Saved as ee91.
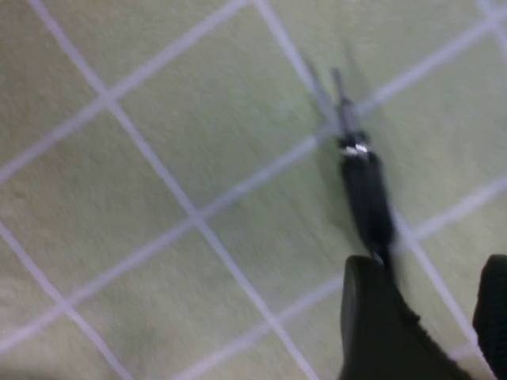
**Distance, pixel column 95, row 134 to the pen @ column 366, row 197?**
The distance is about 7.6cm.

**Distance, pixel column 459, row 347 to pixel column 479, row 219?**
approx 3.9cm

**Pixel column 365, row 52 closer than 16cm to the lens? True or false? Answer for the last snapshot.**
true

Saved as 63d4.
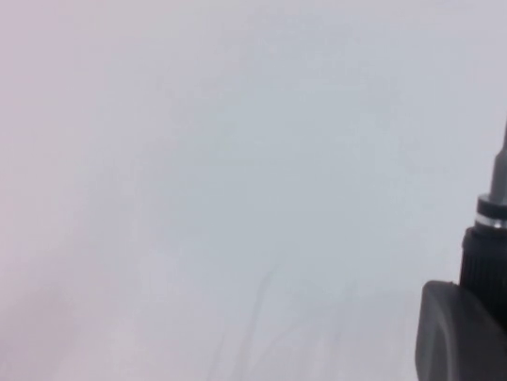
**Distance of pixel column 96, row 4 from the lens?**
Approximately 40.3cm.

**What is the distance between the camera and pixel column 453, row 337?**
8.4cm, roughly.

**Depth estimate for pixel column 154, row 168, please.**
Close to 39.1cm.

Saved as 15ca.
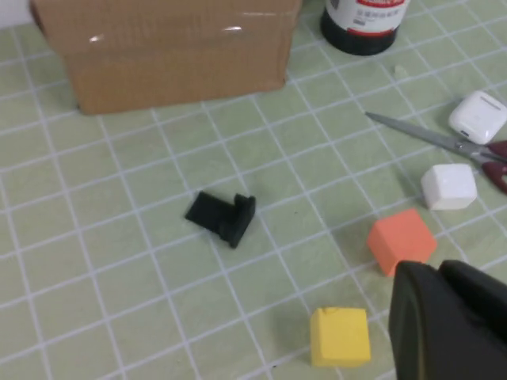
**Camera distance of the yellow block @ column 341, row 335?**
Its depth is about 33.8cm.

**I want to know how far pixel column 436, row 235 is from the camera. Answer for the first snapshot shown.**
13.7cm.

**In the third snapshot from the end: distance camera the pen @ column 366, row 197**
The camera is 13.1cm from the pen @ column 366, row 197.

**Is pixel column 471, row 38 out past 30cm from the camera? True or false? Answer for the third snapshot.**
true

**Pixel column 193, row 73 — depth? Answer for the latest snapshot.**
It's about 43.2cm away.

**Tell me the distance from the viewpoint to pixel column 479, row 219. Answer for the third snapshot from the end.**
I'd estimate 13.6cm.

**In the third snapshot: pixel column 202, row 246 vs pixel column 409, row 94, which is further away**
Farther: pixel column 409, row 94

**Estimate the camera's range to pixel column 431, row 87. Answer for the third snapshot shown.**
I'd estimate 49.6cm.

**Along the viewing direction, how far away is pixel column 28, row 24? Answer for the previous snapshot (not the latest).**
It's 40.0cm away.

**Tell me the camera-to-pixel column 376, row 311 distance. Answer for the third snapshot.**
I'd say 38.3cm.

